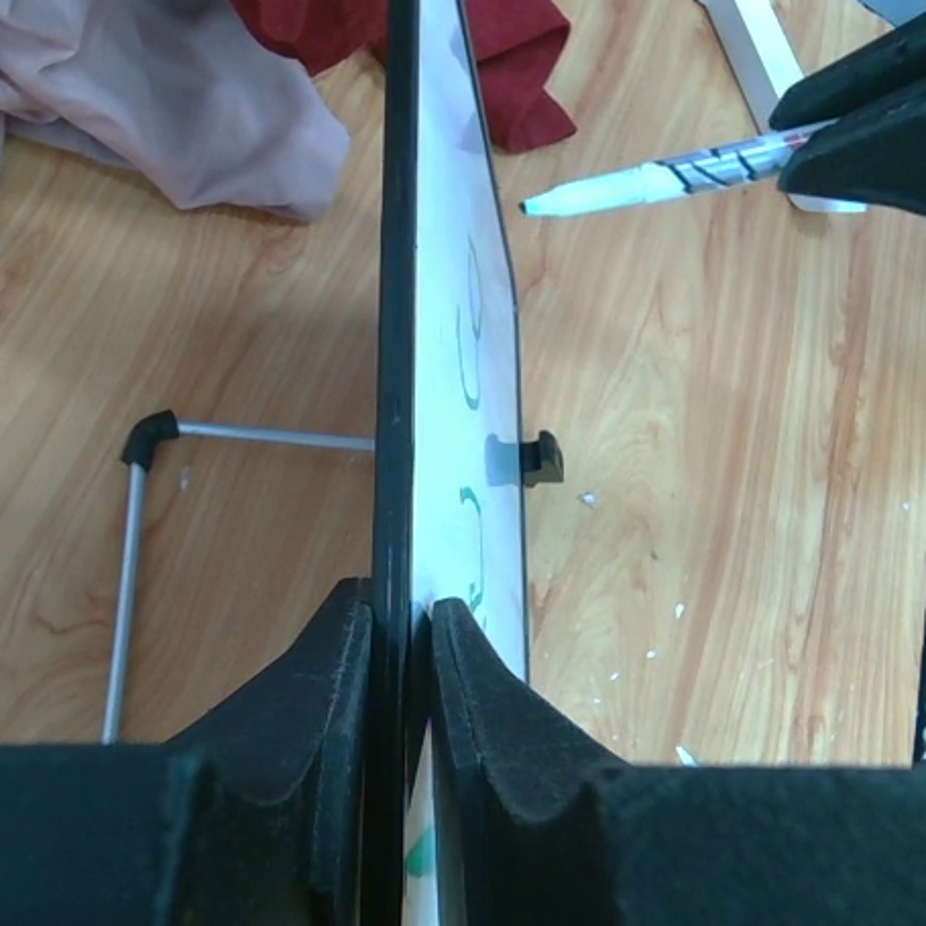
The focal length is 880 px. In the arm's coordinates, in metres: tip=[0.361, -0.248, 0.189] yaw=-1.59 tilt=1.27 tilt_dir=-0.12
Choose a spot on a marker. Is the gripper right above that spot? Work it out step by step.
Marker: at (733, 163)
Going straight down, the gripper lands at: (248, 726)
Gap right in the image ≈ 0.074 m
Gap up in the image ≈ 0.107 m
Image right, in the arm's axes = (cos(yaw), sin(yaw)) = (cos(-1.59), sin(-1.59)) = (-0.019, -1.000)
Image up, in the arm's axes = (-sin(yaw), cos(yaw)) = (1.000, -0.019)
Move = gap right · image right + gap up · image up = 0.074 · (-0.019, -1.000) + 0.107 · (1.000, -0.019) = (0.106, -0.076) m
New position = tip + move = (0.361, -0.248) + (0.106, -0.076) = (0.467, -0.324) m
Length of the move = √(0.106² + (-0.076)²) = 0.130 m
Lined up (within 0.02 m)? 0.130 ≥ 0.02, so no
